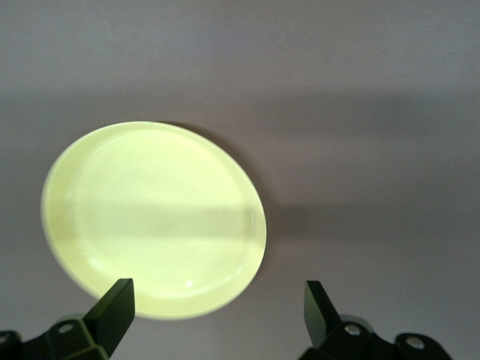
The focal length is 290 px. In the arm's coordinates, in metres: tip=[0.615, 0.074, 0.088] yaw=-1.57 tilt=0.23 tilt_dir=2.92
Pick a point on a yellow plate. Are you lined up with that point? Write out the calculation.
Yellow plate: at (150, 217)
Going straight down, the gripper lands at: (233, 216)
Gap right in the image ~ -0.073 m
Gap up in the image ~ -0.003 m
Image right, in the arm's axes = (cos(yaw), sin(yaw)) = (cos(-1.57), sin(-1.57)) = (0.001, -1.000)
Image up, in the arm's axes = (-sin(yaw), cos(yaw)) = (1.000, 0.001)
Move = gap right * image right + gap up * image up = -0.073 * (0.001, -1.000) + (-0.003) * (1.000, 0.001) = (-0.003, 0.073) m
Target = tip + move = (0.615, 0.074) + (-0.003, 0.073) = (0.612, 0.147) m
Distance to move = sqrt((-0.003)**2 + 0.073**2) = 0.073 m
Lined up (within 0.02 m)? 0.073 >= 0.02, so no
